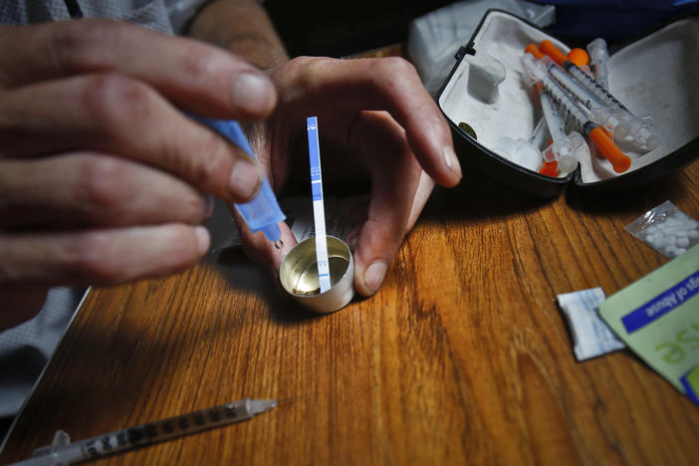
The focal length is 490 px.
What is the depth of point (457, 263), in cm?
27.9
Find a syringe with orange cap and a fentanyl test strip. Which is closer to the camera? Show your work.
Syringe with orange cap: at (576, 113), depth ≈ 32.4 cm
Fentanyl test strip: at (318, 206), depth ≈ 27.7 cm
Depths: 27.7 < 32.4
Closer to the camera: fentanyl test strip
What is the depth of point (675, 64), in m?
0.319
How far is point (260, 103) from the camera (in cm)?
18.8
